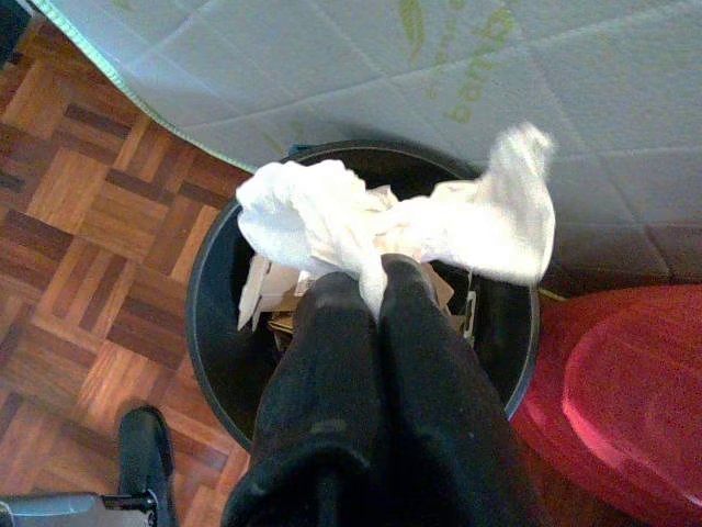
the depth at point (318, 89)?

About 36.1 cm

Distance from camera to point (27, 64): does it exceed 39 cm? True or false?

True

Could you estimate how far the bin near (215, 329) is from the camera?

About 41.3 cm

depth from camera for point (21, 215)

About 74.0 cm

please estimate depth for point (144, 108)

About 62.5 cm

